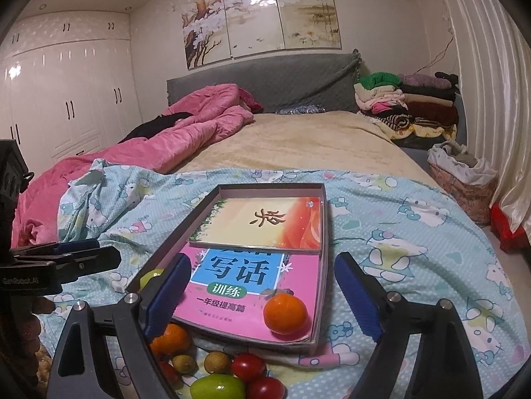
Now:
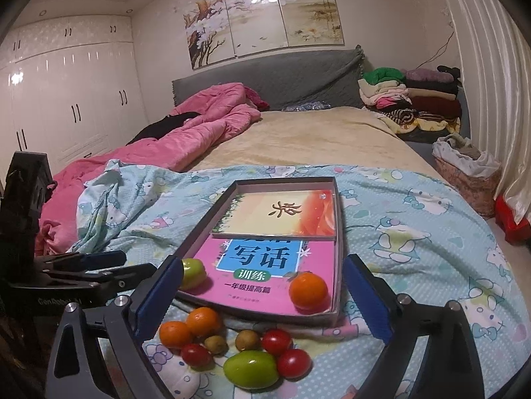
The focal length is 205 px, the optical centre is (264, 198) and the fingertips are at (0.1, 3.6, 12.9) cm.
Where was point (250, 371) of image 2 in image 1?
[217, 397]
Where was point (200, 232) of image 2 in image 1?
[177, 239]
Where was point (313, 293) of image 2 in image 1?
[291, 317]
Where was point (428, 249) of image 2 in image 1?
[424, 266]
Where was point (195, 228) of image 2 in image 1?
[171, 235]
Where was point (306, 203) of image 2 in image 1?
[292, 212]
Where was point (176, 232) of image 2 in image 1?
[153, 238]
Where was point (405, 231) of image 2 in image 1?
[400, 246]
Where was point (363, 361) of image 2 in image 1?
[344, 393]
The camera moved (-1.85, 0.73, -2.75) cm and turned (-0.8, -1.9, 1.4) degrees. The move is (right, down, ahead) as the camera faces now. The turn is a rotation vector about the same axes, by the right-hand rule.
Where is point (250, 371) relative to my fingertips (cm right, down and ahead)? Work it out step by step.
Match in image 1: (217, 397)
Lens distortion: too large to triangulate
Estimated depth ≈ 13.3 cm
Right of the camera ≈ -1.2 cm
Down from the camera ≈ 15.2 cm
From the fingertips = (right, down, depth) − fingertips = (-1.2, 15.2, 13.3) − (0.1, 3.6, 12.9) = (-1.3, 11.6, 0.4) cm
Between the fingers? no
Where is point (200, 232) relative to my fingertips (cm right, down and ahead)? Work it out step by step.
Match in image 1: (177, 239)
Lens distortion: too large to triangulate
Estimated depth ≈ 33.5 cm
Right of the camera ≈ -10.8 cm
Down from the camera ≈ 5.7 cm
From the fingertips = (right, down, depth) − fingertips = (-10.8, 5.7, 33.5) − (0.1, 3.6, 12.9) = (-10.9, 2.1, 20.6) cm
Between the fingers? no
